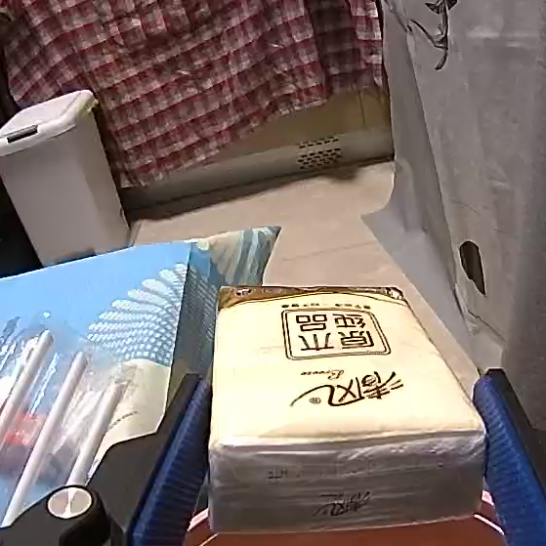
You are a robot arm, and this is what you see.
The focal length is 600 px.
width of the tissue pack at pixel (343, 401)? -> About 5.0 cm
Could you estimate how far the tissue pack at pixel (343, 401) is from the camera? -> About 11.2 cm
